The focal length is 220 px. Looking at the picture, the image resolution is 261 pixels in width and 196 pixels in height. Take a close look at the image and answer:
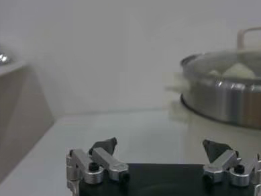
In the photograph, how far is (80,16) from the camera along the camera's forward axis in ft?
2.31

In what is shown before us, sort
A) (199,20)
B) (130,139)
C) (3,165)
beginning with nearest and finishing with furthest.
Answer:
(130,139), (199,20), (3,165)

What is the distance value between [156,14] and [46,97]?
1.547 ft

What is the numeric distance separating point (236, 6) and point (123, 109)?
0.50 metres

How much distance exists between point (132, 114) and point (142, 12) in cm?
33.3

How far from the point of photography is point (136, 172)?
0.17 metres

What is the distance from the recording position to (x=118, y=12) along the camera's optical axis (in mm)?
689

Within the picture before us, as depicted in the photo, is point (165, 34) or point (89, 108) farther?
point (89, 108)

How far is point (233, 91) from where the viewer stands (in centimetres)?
28.9

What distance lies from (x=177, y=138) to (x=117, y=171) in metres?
0.46

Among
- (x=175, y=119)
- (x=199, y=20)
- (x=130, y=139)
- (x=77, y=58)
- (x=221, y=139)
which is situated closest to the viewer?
(x=221, y=139)

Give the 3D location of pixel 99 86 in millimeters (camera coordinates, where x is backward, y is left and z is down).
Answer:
(-773, 104, -39)

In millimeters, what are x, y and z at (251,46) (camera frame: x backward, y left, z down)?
(-682, -397, -168)

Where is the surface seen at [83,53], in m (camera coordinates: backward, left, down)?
(-0.740, 0.153, -0.147)

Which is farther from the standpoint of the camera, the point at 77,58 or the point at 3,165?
the point at 3,165

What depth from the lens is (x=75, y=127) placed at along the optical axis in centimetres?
71.7

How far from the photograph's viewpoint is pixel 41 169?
0.54 meters

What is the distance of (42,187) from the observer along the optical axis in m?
0.48

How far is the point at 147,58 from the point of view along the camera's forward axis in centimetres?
72.7

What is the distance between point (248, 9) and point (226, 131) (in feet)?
1.69

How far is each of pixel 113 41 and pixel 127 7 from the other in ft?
0.38

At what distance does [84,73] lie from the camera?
2.499ft

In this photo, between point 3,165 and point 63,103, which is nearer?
point 63,103
